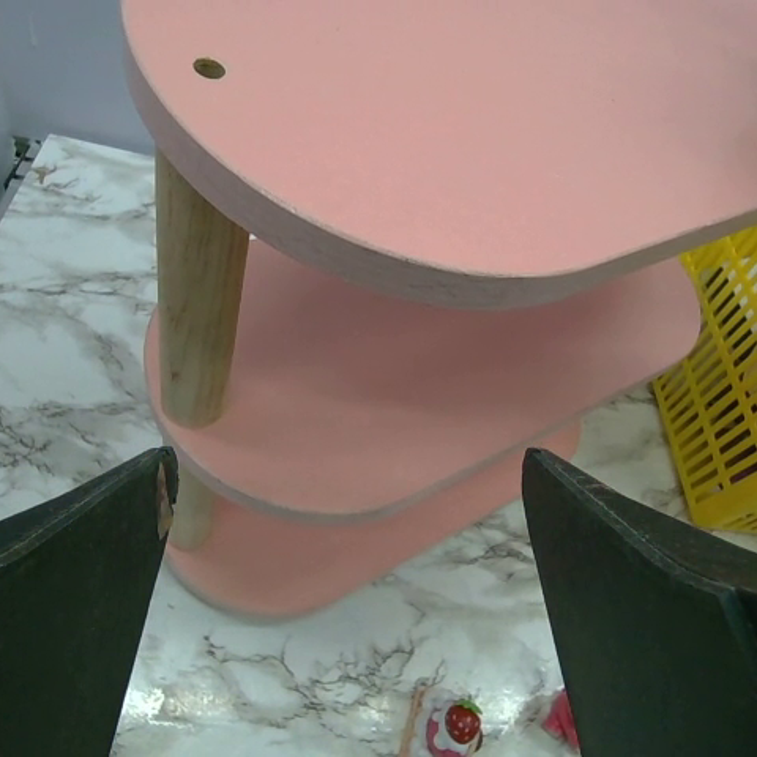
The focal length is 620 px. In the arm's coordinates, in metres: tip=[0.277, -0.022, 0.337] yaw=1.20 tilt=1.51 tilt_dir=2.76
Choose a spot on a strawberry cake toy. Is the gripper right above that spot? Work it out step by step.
Strawberry cake toy: at (443, 721)
Going straight down, the gripper lands at: (235, 699)
Error right in the image: about 0.122 m
Error up in the image: about -0.016 m
Image right, in the arm's axes = (cos(yaw), sin(yaw)) = (cos(1.20), sin(1.20)) = (0.362, 0.932)
Image up, in the arm's axes = (-sin(yaw), cos(yaw)) = (-0.932, 0.362)
Move = error right * image right + error up * image up = 0.122 * (0.362, 0.932) + (-0.016) * (-0.932, 0.362) = (0.059, 0.108) m
Target = tip + move = (0.277, -0.022) + (0.059, 0.108) = (0.336, 0.086) m
Length of the move = sqrt(0.059^2 + 0.108^2) = 0.123 m
Lined up (within 0.02 m)? 0.123 >= 0.02, so no
